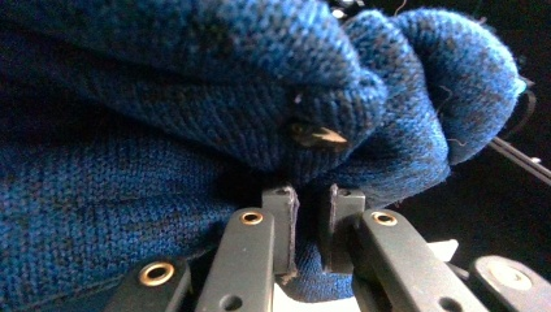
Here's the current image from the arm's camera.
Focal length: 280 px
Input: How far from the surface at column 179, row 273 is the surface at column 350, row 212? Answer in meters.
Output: The distance of the surface at column 350, row 212 from the surface at column 179, row 273 is about 0.049 meters.
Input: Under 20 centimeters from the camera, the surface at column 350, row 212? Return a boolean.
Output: True
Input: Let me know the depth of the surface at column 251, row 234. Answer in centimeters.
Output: The estimated depth of the surface at column 251, row 234 from the camera is 6.7 centimeters.
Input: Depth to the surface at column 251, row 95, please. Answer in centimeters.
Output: The surface at column 251, row 95 has a depth from the camera of 6.3 centimeters.
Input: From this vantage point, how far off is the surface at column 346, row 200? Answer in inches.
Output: From the lens, the surface at column 346, row 200 is about 3.2 inches away.
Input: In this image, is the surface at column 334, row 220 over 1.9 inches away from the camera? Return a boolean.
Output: True
